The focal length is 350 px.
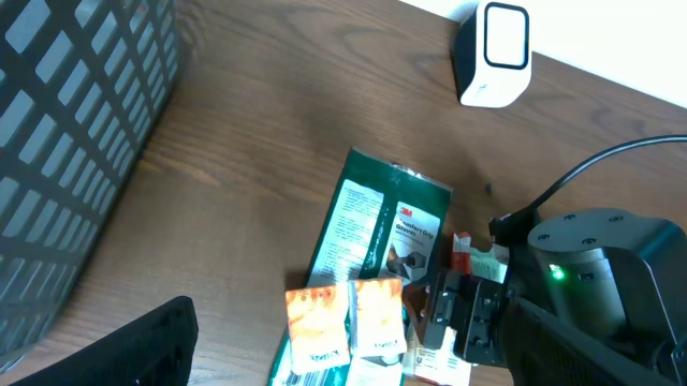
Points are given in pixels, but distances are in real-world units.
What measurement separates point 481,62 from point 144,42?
1.251 feet

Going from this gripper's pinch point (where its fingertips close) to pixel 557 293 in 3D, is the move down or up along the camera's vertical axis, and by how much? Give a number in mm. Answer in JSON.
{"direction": "down", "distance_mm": 24}

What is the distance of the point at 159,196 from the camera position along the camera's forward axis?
14.30 inches

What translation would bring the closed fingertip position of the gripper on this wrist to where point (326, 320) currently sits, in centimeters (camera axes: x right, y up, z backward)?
(-1.8, -8.8, -24.0)

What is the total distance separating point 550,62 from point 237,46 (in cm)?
50.0

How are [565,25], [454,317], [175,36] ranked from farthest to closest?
1. [565,25]
2. [175,36]
3. [454,317]

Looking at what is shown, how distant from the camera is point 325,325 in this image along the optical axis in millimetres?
334

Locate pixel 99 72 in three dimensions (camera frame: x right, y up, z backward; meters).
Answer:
(-0.159, 0.078, -0.222)

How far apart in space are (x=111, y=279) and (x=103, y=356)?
0.329 meters

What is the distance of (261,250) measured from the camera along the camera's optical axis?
0.375m

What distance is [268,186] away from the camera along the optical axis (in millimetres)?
397

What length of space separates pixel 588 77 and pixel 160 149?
673mm

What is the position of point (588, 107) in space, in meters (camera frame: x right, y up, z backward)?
(0.401, 0.143, -0.572)

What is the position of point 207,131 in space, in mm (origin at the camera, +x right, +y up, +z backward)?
(-158, 71, -396)

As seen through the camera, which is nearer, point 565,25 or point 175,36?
point 175,36

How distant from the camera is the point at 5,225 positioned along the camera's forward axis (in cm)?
18.8

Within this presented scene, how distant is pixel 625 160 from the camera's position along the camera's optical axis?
0.561 meters

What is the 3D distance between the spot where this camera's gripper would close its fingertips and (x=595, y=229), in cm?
17.5

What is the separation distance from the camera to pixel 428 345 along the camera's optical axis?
0.953 feet

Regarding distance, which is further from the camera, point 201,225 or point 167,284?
point 201,225

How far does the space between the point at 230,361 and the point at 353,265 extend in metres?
0.156

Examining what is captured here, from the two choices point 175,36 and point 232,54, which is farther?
point 232,54

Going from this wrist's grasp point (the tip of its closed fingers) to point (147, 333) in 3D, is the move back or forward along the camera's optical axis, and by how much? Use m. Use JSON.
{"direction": "back", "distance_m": 0.022}

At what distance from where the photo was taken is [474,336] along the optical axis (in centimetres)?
27.2

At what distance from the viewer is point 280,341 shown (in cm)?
35.4

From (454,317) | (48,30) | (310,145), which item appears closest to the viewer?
(48,30)

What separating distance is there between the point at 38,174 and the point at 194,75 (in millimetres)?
248
